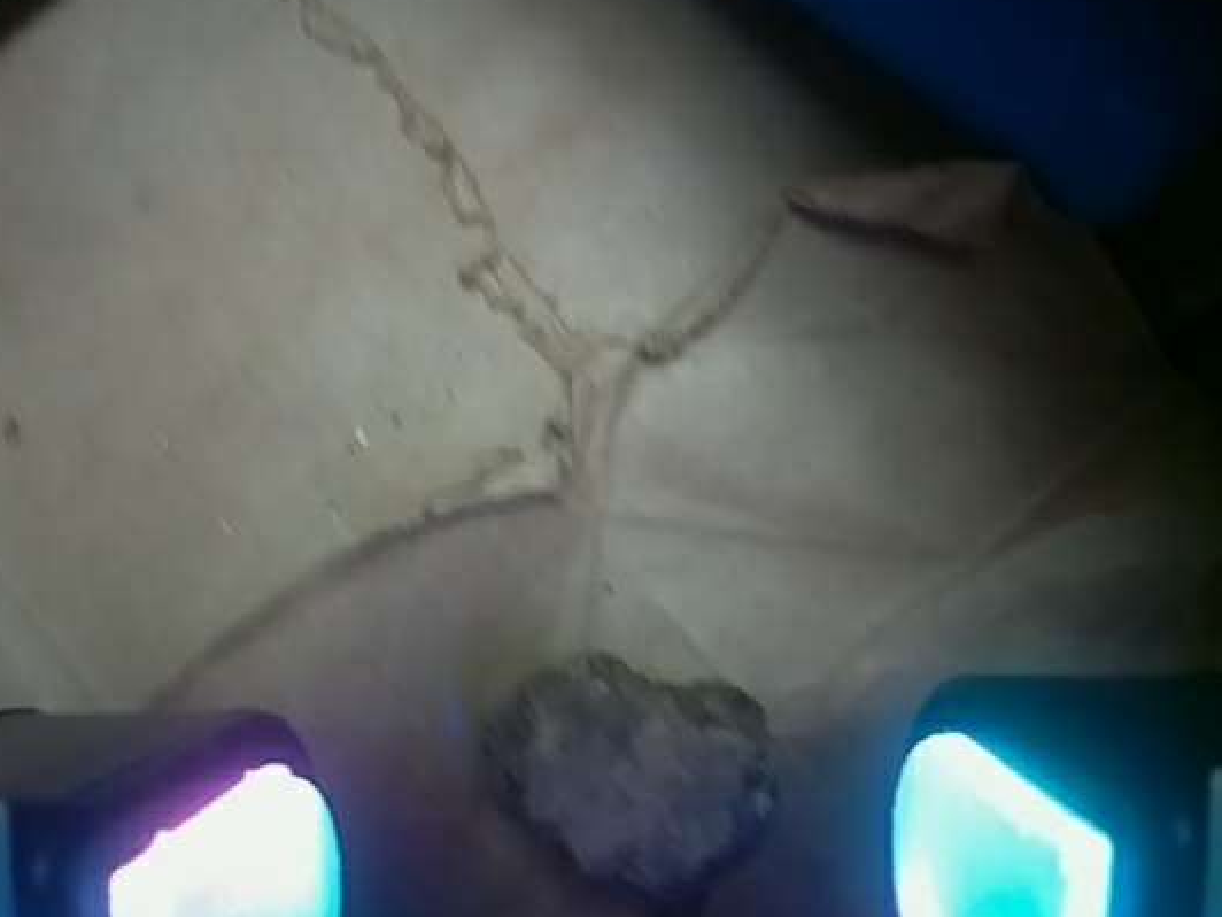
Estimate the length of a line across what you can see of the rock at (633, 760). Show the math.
Actual size ≈ 3.1 cm
Endpoints: (530, 683), (751, 847)
Size in pixels = √((751 − 530)² + (847 − 683)²) = 275 px
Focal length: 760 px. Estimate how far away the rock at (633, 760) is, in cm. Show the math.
Distance = focal length × actual size / size in pixels = 760 × 3.1 / 275 = 8.6 cm
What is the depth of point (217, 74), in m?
0.109
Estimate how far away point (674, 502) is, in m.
0.107
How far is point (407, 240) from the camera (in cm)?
11.0
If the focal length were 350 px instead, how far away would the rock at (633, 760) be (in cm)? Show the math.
Distance = focal length × actual size / size in pixels = 350 × 3.1 / 275 = 3.9 cm
